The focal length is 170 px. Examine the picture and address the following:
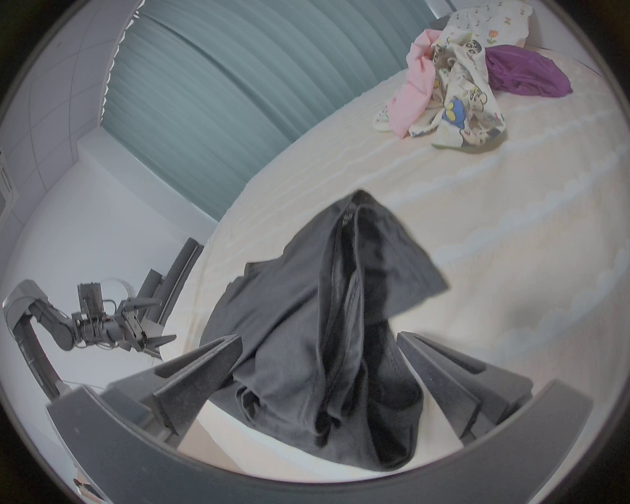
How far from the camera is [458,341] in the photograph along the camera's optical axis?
2.95 inches

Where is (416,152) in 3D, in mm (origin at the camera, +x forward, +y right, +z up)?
(187, 137, 135)

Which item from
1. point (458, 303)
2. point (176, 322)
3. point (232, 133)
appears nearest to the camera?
point (458, 303)

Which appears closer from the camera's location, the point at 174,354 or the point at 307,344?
the point at 307,344

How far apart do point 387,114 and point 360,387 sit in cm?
39.5

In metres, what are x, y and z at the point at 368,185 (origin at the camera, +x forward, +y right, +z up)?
(0.218, 0.074, 0.092)

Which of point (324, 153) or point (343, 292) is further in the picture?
point (324, 153)

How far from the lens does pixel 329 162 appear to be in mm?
363

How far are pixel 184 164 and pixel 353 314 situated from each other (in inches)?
97.75

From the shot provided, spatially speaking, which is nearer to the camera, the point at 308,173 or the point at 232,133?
the point at 308,173

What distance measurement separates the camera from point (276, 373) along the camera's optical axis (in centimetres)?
12.4

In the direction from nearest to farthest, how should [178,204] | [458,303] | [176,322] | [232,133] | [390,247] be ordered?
[458,303], [390,247], [176,322], [232,133], [178,204]

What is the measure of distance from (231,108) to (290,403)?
6.330ft

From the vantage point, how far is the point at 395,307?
108mm

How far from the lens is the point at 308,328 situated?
0.428ft

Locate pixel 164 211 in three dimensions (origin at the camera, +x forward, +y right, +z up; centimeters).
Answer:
(180.5, -204.2, 55.1)

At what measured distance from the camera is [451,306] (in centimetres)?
8.8

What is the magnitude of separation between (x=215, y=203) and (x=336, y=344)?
2569 millimetres

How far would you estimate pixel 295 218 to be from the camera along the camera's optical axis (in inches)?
12.18

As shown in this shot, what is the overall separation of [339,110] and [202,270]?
113.6cm

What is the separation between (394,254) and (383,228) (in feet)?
0.092

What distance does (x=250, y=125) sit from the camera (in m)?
1.307

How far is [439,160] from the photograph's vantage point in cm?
15.4
